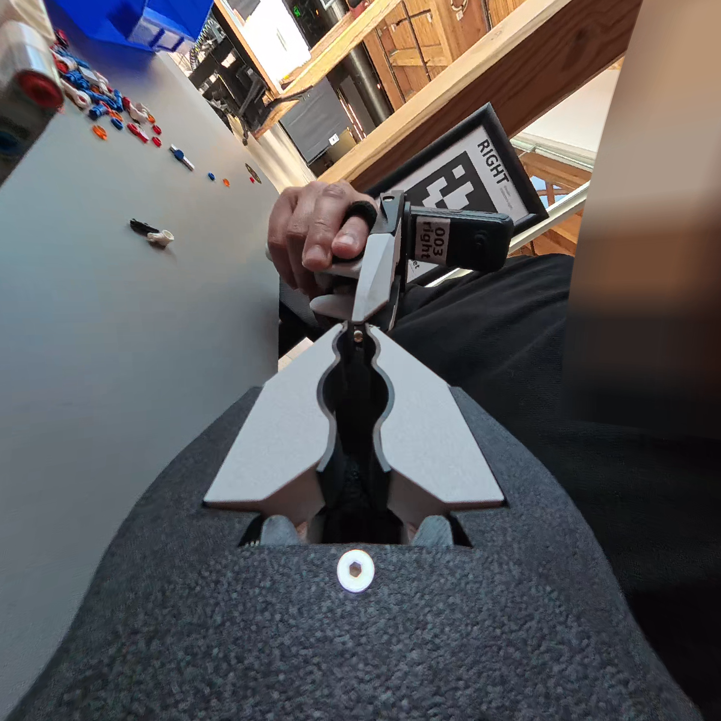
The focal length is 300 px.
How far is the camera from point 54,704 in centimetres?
4.0

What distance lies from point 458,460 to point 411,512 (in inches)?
0.66

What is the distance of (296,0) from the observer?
470.7 cm

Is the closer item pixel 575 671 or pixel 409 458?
pixel 575 671

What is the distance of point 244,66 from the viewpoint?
278.4cm

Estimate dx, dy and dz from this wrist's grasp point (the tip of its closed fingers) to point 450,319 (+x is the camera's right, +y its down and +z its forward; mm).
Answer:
(108, -35, 211)

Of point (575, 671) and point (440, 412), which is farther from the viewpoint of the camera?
point (440, 412)

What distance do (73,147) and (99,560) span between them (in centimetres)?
23.0

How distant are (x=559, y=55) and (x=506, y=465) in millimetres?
955

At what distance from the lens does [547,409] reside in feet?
0.903

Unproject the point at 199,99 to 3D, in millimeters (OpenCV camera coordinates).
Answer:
(-242, -392, 454)

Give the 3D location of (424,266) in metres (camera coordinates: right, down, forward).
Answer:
(0.137, -0.199, 0.642)

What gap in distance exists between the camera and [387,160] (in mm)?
712

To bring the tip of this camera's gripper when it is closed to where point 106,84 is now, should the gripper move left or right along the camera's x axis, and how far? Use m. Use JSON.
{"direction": "left", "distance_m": 0.201}

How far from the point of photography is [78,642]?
4.5 cm

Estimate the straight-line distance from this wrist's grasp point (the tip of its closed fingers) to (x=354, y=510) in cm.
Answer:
15.6

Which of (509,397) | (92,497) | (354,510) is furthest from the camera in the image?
(509,397)

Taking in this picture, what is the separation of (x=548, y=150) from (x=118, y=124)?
341.1 cm

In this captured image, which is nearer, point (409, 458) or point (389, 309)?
point (409, 458)

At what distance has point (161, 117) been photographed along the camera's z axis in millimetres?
310

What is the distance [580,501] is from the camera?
0.760ft

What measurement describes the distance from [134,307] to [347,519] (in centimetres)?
19.9

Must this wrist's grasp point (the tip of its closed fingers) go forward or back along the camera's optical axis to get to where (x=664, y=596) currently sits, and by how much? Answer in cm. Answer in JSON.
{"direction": "forward", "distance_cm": 3.9}

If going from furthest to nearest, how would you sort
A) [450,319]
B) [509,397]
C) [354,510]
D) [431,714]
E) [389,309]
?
[450,319] > [509,397] > [354,510] > [389,309] > [431,714]

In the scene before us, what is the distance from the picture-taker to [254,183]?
475mm

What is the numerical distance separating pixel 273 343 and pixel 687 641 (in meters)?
0.342

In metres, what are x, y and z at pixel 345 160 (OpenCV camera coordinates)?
(-0.039, -0.524, 0.791)
